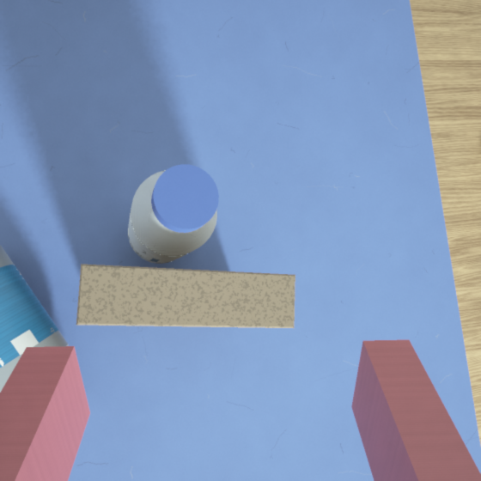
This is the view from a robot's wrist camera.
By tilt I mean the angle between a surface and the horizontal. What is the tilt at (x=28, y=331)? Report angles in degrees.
38
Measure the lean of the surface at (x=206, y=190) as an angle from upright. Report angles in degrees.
90
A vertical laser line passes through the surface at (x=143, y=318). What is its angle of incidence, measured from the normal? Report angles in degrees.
0
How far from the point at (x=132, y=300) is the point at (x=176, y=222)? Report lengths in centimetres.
4.0
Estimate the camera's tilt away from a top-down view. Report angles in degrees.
16
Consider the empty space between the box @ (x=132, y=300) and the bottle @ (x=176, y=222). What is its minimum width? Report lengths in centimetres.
0.9
